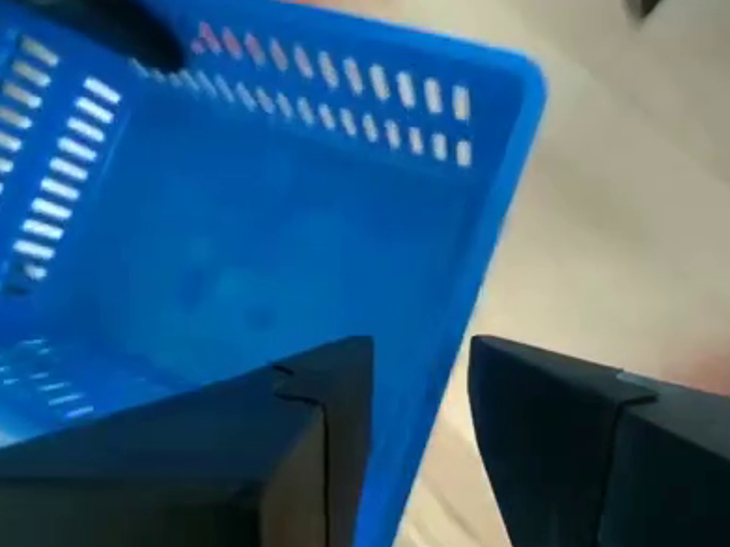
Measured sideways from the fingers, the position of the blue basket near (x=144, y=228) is 95 mm left.
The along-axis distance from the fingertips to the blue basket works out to 123 mm.
